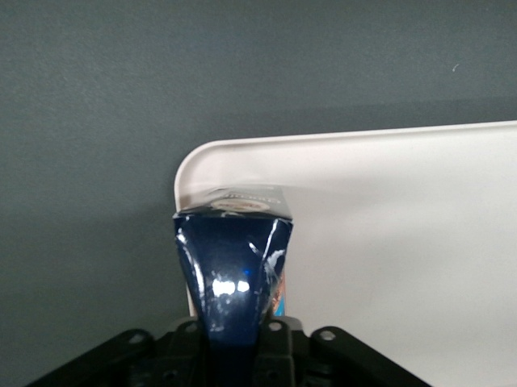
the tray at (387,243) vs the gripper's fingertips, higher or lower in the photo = higher
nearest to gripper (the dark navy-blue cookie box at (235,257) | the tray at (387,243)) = the dark navy-blue cookie box
